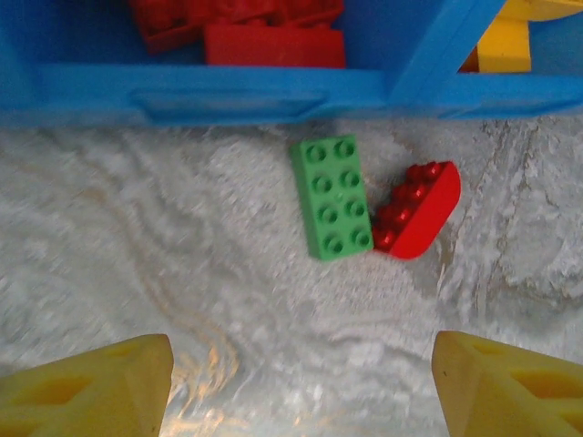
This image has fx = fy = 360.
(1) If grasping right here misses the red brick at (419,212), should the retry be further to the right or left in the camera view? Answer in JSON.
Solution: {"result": "right"}
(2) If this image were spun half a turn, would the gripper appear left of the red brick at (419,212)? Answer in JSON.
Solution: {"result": "no"}
